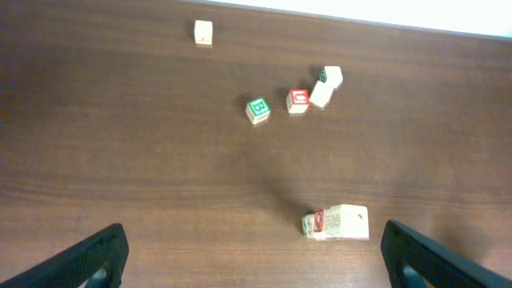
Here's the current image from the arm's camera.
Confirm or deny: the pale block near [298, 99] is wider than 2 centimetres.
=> Yes
